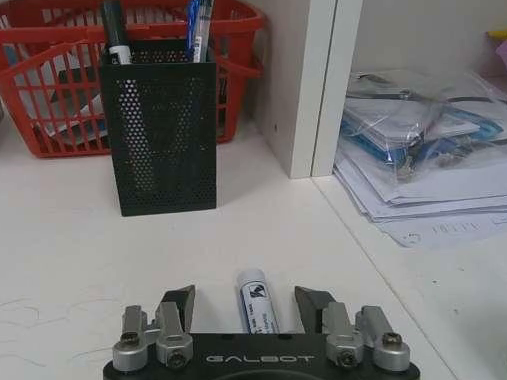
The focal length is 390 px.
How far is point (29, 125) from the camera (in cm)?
33.9
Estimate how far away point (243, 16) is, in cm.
40.0
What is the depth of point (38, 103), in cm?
32.6
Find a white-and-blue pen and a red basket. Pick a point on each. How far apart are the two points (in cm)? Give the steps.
White-and-blue pen: pixel (254, 303), depth ≈ 20.9 cm
Red basket: pixel (53, 63), depth ≈ 29.9 cm
Difference across the image ≈ 22.0 cm
Depth difference = 29.9 - 20.9 = 9.0 cm
Straight-line distance = √(difference across the image² + depth difference²) = √(22.0² + 9.0²) = 23.8 cm
